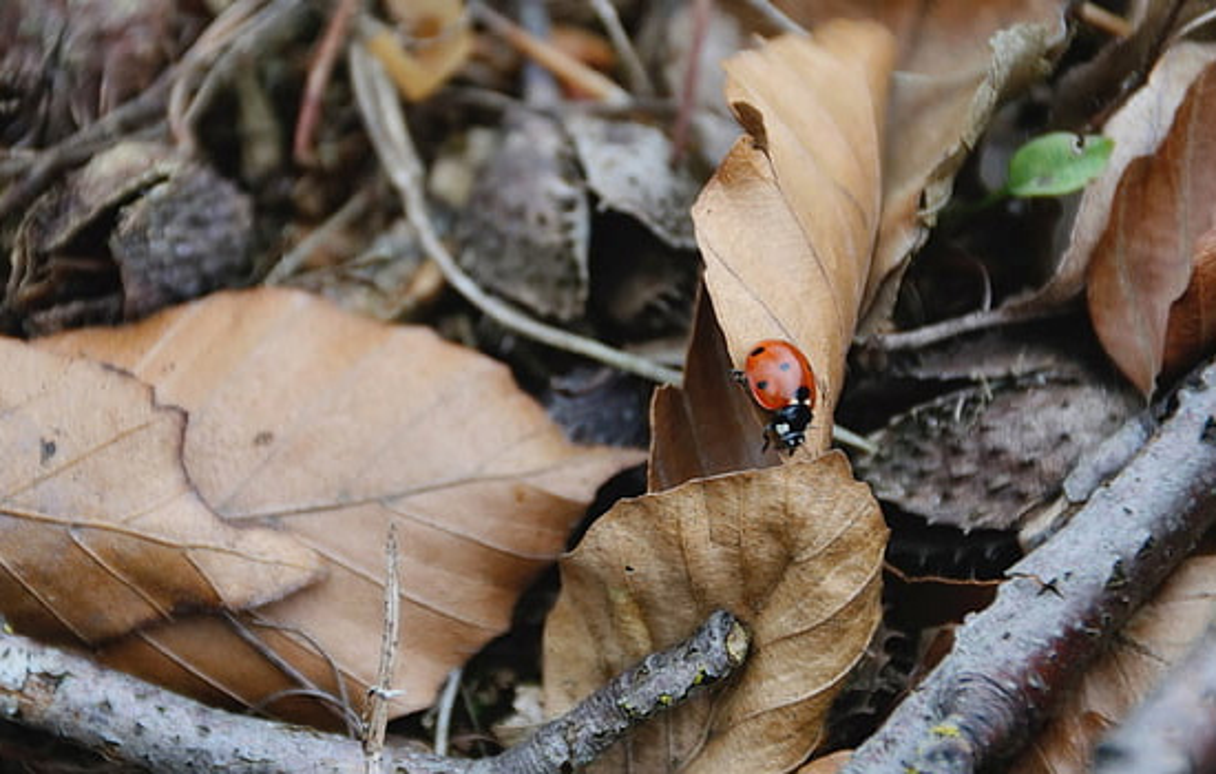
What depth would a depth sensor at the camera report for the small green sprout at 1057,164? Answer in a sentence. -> It's 12.1 centimetres away.
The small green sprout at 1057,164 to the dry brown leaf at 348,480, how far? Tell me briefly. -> 5.3 centimetres or so.
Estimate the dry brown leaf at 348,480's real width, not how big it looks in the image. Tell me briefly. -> The dry brown leaf at 348,480: about 3.4 centimetres.
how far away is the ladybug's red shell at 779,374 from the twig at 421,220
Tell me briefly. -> Roughly 4.2 centimetres in a straight line.
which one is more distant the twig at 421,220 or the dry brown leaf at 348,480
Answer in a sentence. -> It's the twig.
